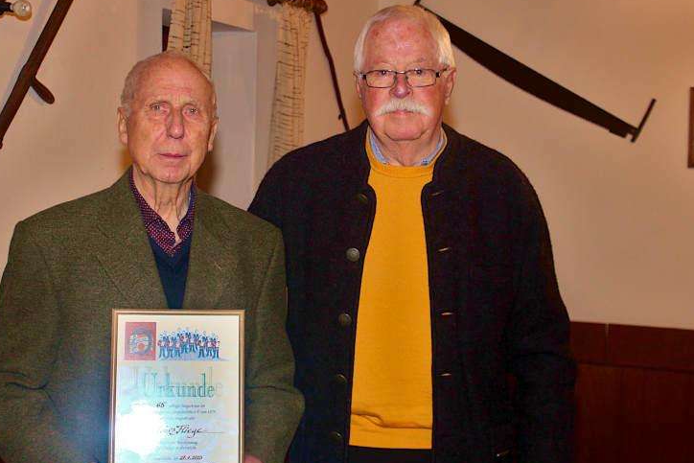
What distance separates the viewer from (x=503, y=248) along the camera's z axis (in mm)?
2084

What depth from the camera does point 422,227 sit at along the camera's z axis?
2.04m

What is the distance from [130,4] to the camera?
3.43 meters

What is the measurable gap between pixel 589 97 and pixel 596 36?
0.33 meters

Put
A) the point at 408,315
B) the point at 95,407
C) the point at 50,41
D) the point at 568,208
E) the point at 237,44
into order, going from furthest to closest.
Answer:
the point at 568,208, the point at 237,44, the point at 50,41, the point at 408,315, the point at 95,407

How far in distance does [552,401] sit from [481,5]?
369 cm

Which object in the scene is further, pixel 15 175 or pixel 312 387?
pixel 15 175

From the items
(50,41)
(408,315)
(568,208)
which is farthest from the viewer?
(568,208)

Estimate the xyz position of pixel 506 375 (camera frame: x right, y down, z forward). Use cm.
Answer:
(35, 32, 213)

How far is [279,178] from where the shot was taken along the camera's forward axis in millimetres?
2162

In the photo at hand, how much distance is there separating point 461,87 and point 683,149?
4.12ft

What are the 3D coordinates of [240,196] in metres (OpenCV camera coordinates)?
(-0.50, -0.17, 4.46)

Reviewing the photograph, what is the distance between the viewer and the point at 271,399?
6.00 ft

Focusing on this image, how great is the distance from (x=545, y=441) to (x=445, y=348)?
12.7 inches

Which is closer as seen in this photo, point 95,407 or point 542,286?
point 95,407

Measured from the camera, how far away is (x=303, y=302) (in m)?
2.08

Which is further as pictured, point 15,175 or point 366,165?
point 15,175

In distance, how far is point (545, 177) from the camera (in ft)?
17.3

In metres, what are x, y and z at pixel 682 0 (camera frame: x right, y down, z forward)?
(1.76, -1.21, 5.00)

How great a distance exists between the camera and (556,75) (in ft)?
17.2

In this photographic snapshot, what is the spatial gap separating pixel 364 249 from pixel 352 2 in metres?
3.48

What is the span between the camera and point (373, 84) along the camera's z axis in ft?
6.66

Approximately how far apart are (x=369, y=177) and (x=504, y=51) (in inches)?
137
